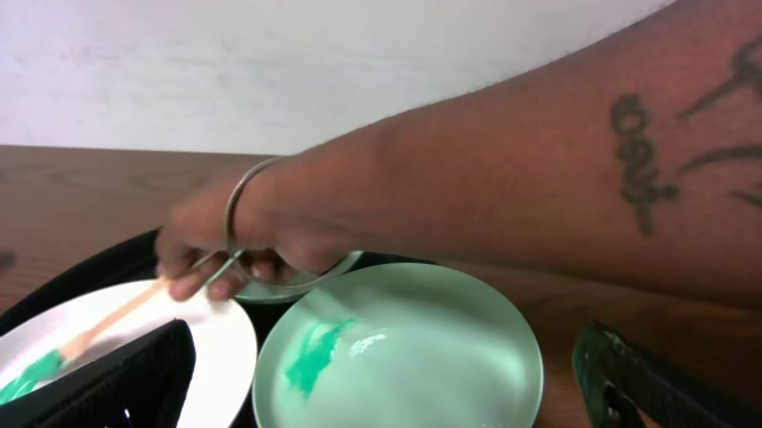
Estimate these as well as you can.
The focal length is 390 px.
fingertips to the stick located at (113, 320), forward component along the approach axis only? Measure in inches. About 6 in.
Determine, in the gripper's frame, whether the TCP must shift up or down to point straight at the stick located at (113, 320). Down.
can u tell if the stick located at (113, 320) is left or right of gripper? Left.
